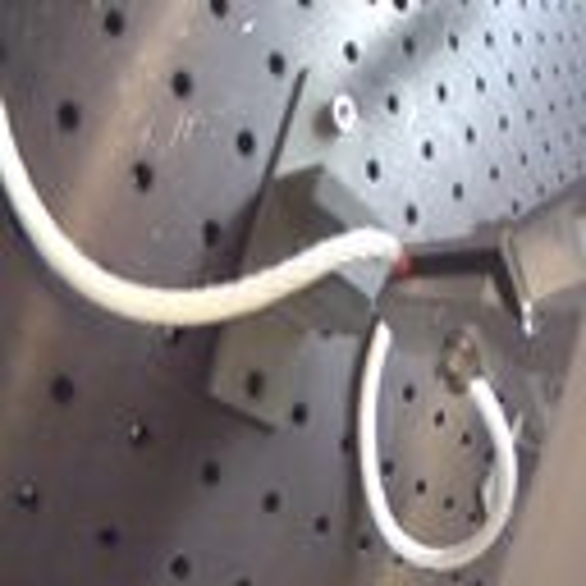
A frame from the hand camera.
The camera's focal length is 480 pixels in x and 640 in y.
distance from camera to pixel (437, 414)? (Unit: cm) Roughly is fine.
21 cm.

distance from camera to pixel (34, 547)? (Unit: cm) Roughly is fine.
11 cm.

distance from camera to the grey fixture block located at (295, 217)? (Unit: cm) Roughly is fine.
14 cm.

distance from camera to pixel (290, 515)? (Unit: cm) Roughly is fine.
16 cm.

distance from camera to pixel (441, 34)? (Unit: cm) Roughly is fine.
20 cm.

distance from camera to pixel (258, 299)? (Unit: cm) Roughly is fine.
12 cm.

